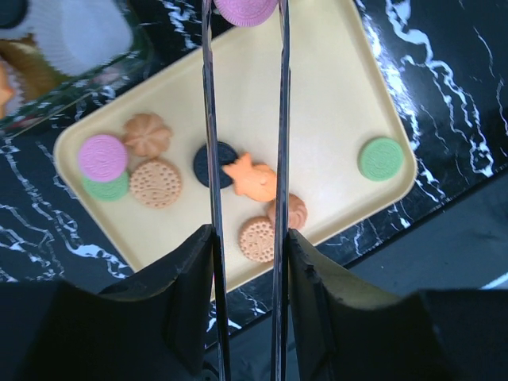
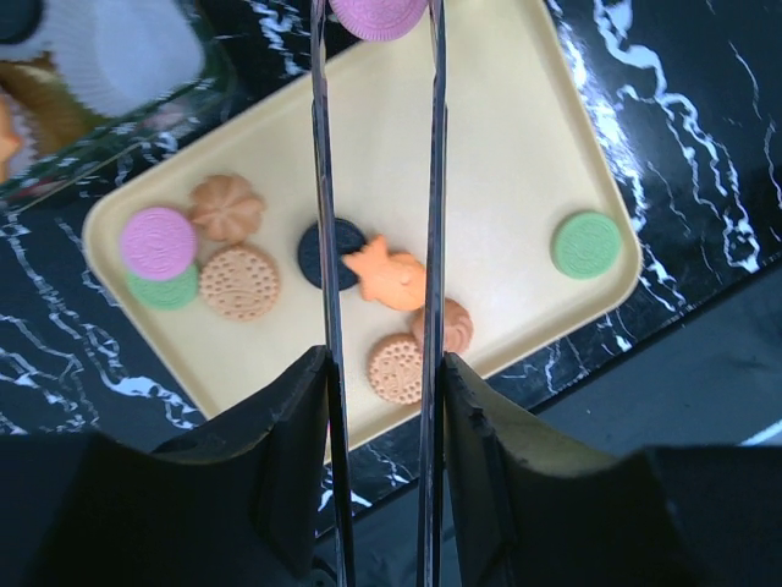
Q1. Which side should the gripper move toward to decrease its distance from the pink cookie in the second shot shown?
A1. left

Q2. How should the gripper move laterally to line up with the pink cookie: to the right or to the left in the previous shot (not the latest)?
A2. left

